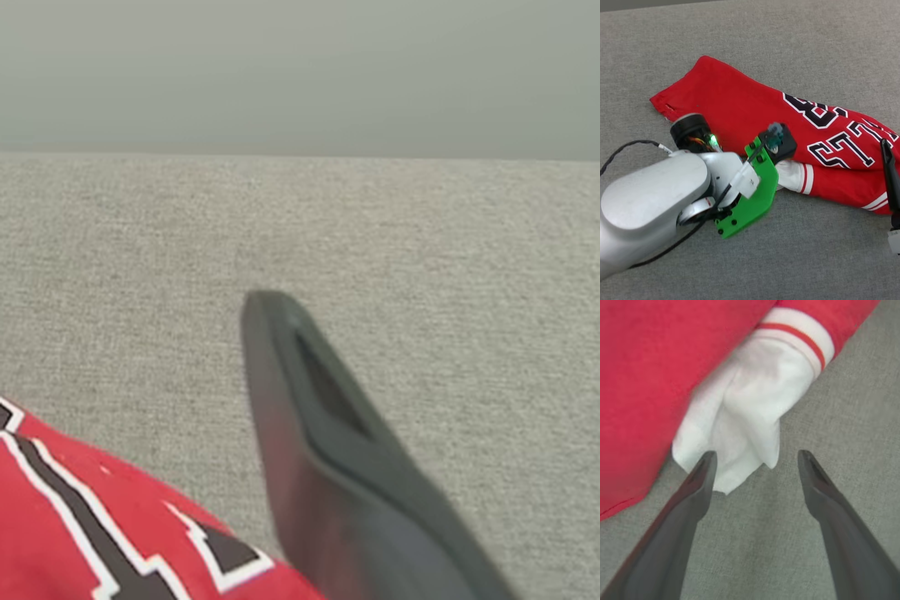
Need depth of the surface at 500,135 from the camera. (Unit: cm)
64.5 cm
Need depth of the surface at 432,334 from the camera. (Unit: cm)
31.1 cm
Need depth of the surface at 365,274 from the camera. (Unit: cm)
33.7 cm
Need depth of the surface at 564,425 from the camera. (Unit: cm)
28.5 cm
Need depth of the surface at 555,50 from the camera. (Unit: cm)
61.1 cm
Need depth of the surface at 491,125 from the camera. (Unit: cm)
64.0 cm
how far is it the surface at 491,125 to the surface at 500,135
(Unit: cm)
1.0 cm
